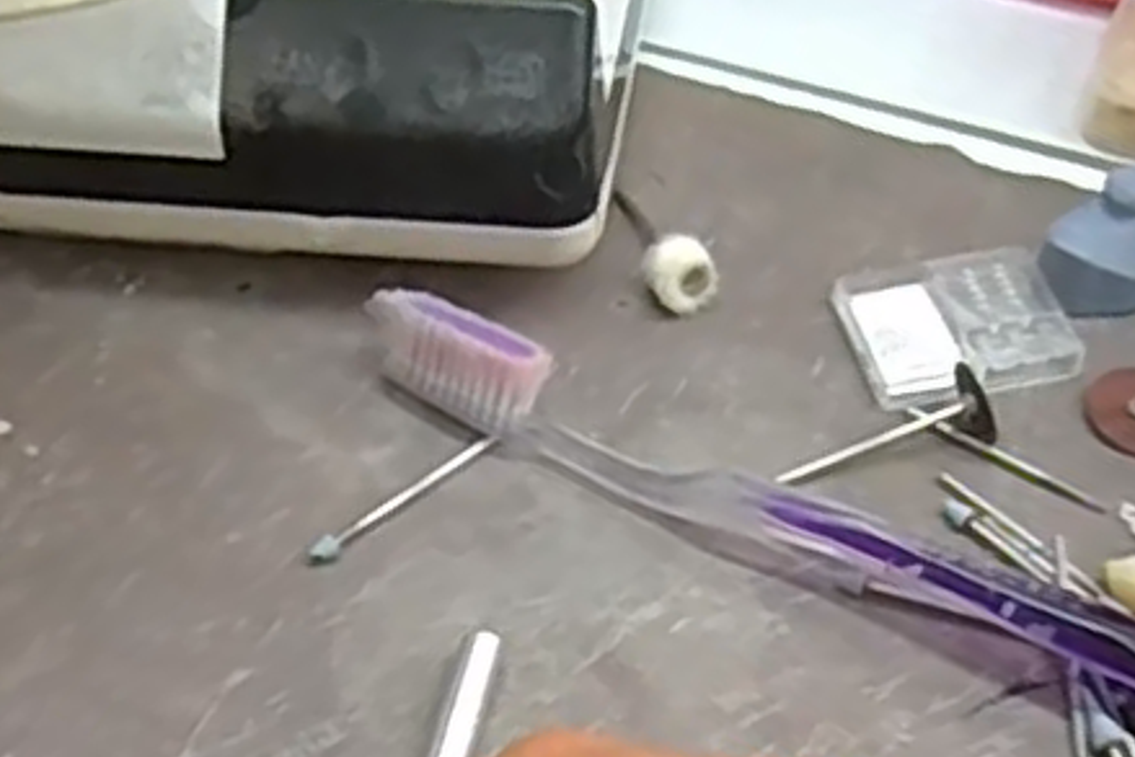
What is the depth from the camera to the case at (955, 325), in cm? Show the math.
Edges: (849, 346), (1063, 311)
Real span across the view ≈ 4.6 cm
Span in the image = sqrt((1063 - 849)^2 + (346 - 311)^2) = 217 px
Focal length ≈ 1490 px
Distance = focal length * real span / span in the image = 1490 * 4.6 / 217 = 31.6 cm
